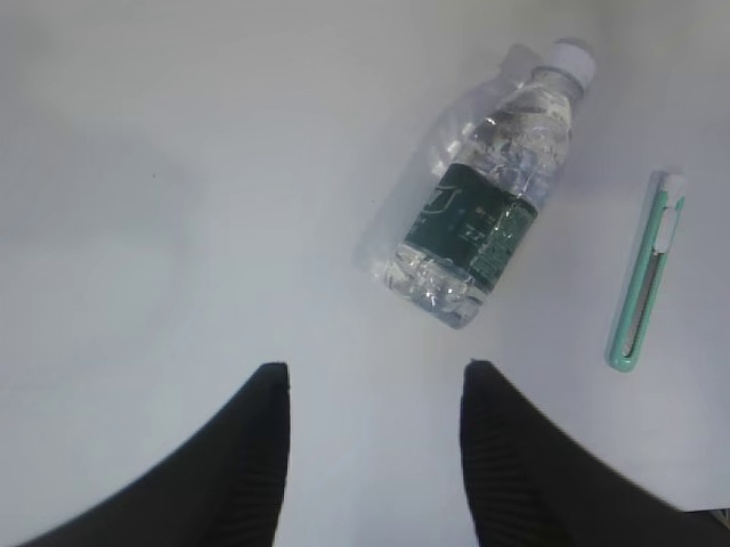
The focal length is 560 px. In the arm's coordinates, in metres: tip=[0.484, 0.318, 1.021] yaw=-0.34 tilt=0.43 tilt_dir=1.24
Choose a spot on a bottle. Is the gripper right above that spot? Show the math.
Bottle: pixel (452, 256)
Spot straight below the gripper: (372, 325)
Gap right in the image: about 0.044 m
Gap up in the image: about 0.042 m
Image right, in the arm's axes = (cos(yaw), sin(yaw)) = (cos(-0.34), sin(-0.34)) = (0.943, -0.333)
Image up, in the arm's axes = (-sin(yaw), cos(yaw)) = (0.333, 0.943)
Move = gap right * image right + gap up * image up = 0.044 * (0.943, -0.333) + 0.042 * (0.333, 0.943) = (0.055, 0.025) m
New position = tip + move = (0.484, 0.318) + (0.055, 0.025) = (0.539, 0.343) m
Distance to move = sqrt(0.055^2 + 0.025^2) = 0.060 m
Lined up (within 0.02 m)? 0.060 >= 0.02, so no
